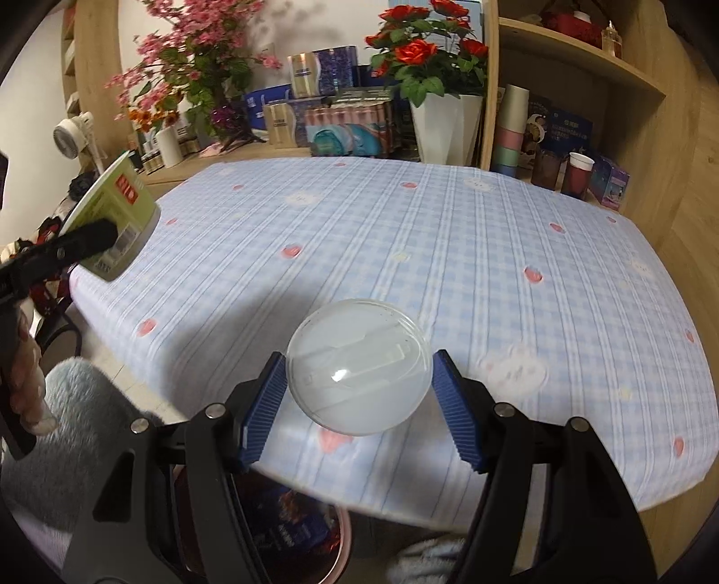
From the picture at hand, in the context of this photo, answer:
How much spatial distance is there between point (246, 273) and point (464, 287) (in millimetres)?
248

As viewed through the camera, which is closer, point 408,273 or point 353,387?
point 353,387

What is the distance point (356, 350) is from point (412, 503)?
12.5cm

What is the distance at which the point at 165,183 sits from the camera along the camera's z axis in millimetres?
886

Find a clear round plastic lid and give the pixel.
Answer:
[359,366]

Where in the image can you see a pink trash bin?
[315, 534]

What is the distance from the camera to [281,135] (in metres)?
0.803

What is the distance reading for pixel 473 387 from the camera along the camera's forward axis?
0.273 ft

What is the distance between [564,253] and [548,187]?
32.8cm

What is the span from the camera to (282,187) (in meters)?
0.494

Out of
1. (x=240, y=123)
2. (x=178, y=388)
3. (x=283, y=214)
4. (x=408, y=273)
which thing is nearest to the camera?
(x=178, y=388)

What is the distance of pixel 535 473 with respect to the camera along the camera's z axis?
0.448ft

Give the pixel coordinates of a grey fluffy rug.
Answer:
(84,404)

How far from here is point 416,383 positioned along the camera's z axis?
115 millimetres

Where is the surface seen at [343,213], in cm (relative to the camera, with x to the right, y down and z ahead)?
(-2.4, -11.0, 39.6)

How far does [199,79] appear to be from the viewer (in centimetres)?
69.7

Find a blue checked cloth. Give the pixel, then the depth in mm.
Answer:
(449, 234), 346 mm

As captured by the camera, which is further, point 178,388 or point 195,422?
point 178,388

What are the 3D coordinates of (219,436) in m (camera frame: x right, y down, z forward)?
(-0.040, 0.042, 0.063)

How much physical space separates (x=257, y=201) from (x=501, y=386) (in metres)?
0.466

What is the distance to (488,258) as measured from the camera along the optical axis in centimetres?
30.8
